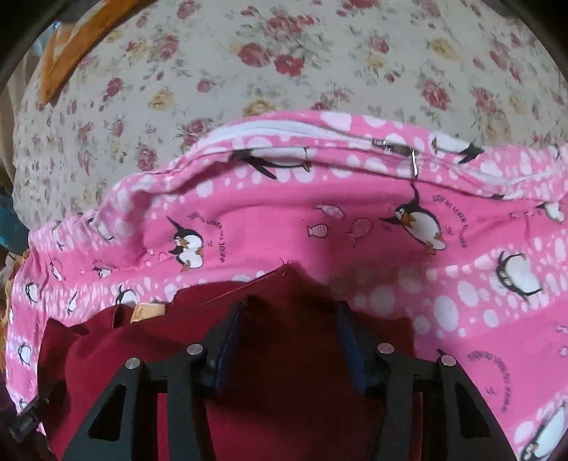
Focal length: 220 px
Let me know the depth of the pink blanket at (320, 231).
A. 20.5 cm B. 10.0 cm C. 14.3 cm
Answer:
C
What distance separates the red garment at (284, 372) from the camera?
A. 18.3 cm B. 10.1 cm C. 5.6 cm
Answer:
B
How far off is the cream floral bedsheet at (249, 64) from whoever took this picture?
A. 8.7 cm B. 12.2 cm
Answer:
B
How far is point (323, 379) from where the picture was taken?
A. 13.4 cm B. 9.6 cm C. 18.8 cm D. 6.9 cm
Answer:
B
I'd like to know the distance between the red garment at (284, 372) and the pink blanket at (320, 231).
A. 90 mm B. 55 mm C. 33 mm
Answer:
A
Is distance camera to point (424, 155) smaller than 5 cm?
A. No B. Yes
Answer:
A
